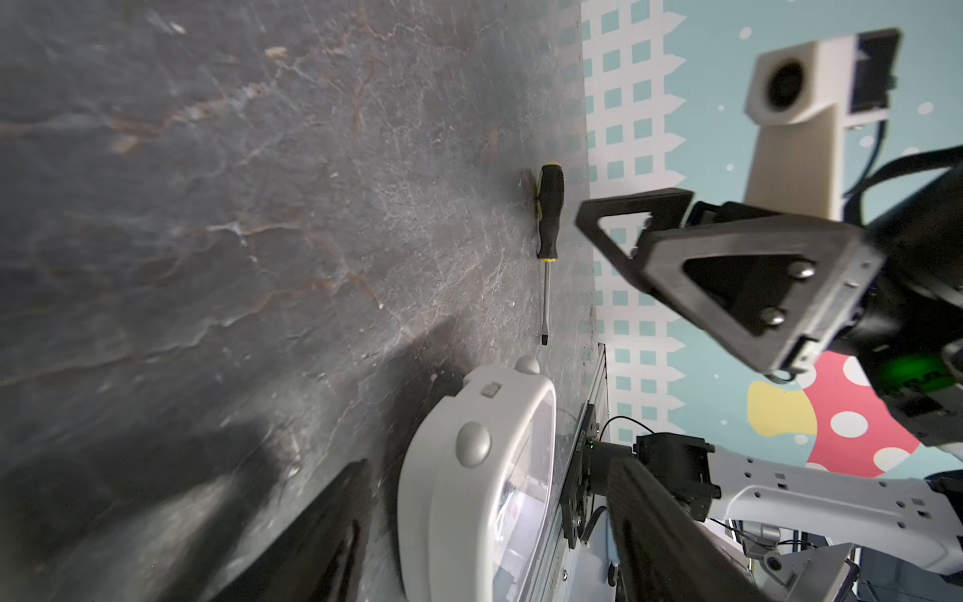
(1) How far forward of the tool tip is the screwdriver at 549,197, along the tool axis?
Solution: 0.239 m
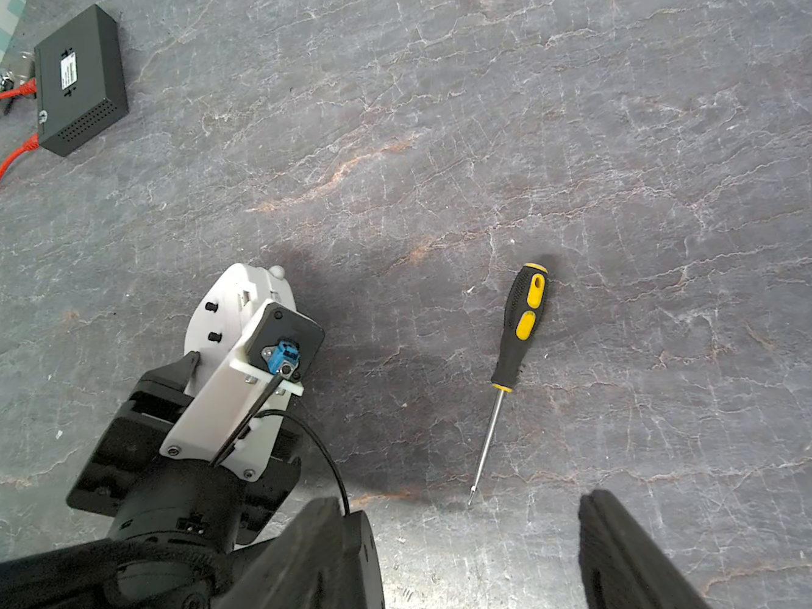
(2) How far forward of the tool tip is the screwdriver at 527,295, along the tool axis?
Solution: 0.189 m
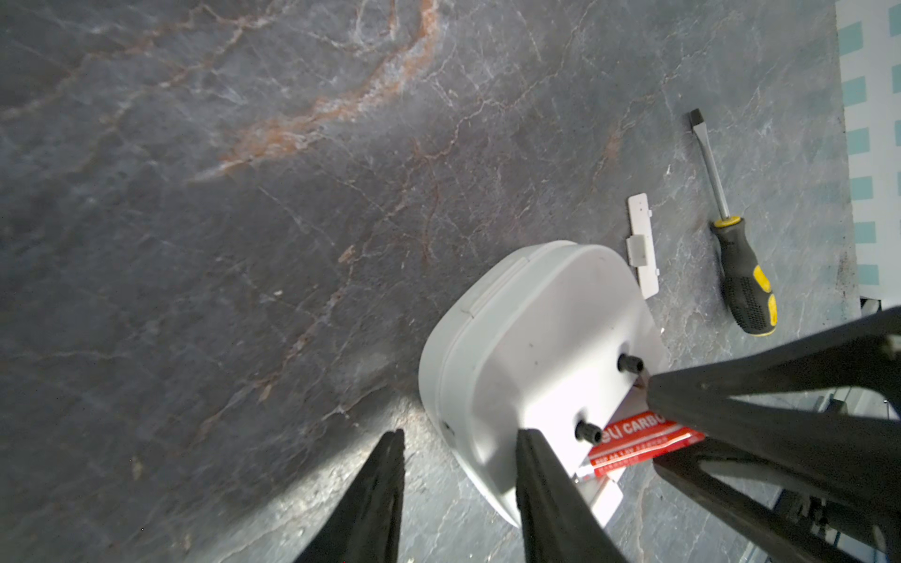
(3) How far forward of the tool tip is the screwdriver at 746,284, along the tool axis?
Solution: 0.129 m
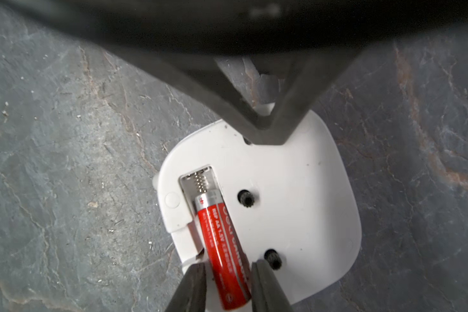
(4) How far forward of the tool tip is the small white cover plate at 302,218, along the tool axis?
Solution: 0.023 m
